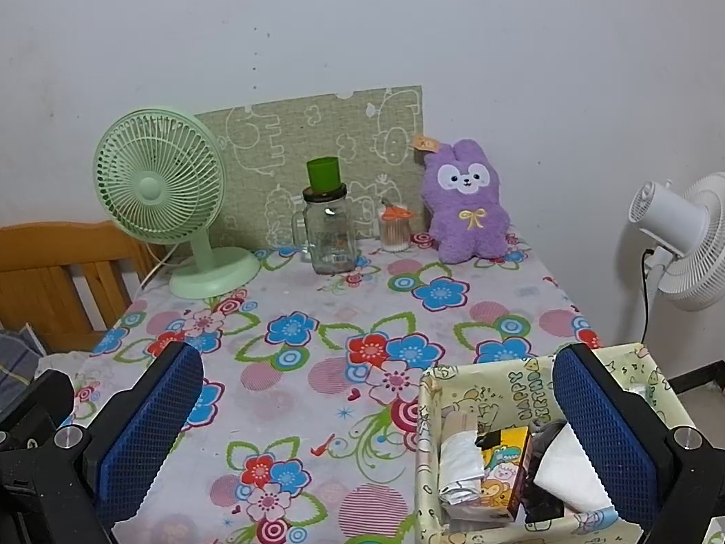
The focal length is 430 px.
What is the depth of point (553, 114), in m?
0.77
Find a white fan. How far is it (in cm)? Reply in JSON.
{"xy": [707, 227], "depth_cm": 63.9}
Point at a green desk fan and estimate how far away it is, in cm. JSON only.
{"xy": [156, 162], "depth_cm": 54.6}
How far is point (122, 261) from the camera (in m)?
0.84
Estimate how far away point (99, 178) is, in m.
0.56
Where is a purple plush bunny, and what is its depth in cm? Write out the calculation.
Position in the image: (469, 224)
Edges: (431, 210), (499, 194)
Span in the image = sqrt((499 - 431)^2 + (210 - 194)^2) = 70 px
Actual span: about 12.2 cm
Depth = focal length * actual span / span in the image = 430 * 12.2 / 70 = 74.9 cm
